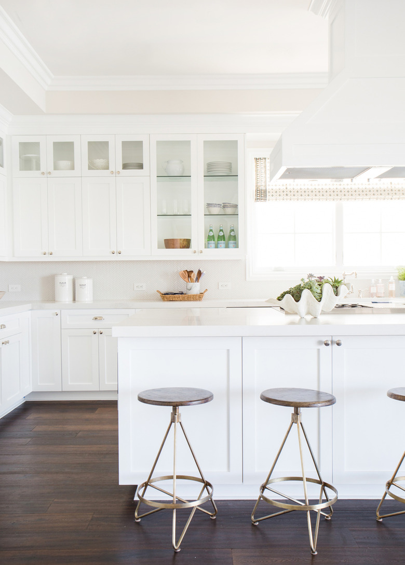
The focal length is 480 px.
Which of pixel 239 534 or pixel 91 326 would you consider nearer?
pixel 239 534

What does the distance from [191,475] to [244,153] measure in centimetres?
302

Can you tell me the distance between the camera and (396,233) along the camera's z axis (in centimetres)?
492

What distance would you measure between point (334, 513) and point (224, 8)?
307 centimetres

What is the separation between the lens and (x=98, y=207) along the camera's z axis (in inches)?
174

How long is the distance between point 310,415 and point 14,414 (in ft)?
8.51

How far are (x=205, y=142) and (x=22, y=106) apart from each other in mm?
1620

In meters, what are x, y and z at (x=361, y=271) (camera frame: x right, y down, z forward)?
(1.62, -0.11, 4.86)

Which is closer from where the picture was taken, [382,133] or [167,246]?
[382,133]

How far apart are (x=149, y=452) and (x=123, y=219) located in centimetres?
255

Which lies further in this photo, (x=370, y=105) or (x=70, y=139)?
(x=70, y=139)

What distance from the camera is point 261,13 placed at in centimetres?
323

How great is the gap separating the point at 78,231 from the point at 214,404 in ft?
8.57

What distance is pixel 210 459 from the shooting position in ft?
7.70

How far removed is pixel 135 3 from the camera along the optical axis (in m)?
3.07

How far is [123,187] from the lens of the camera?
4414 mm

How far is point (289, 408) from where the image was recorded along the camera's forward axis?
2.32 m

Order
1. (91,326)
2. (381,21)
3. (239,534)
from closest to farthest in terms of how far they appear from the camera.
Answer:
(239,534), (381,21), (91,326)

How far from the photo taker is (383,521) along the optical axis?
2.18 m

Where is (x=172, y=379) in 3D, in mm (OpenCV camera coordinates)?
(-150, 482, 2363)

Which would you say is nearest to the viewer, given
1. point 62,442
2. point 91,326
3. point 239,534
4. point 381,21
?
point 239,534

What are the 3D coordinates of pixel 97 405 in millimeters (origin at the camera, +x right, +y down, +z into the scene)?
(-900, 1061, 4109)

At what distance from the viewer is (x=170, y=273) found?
15.7 feet
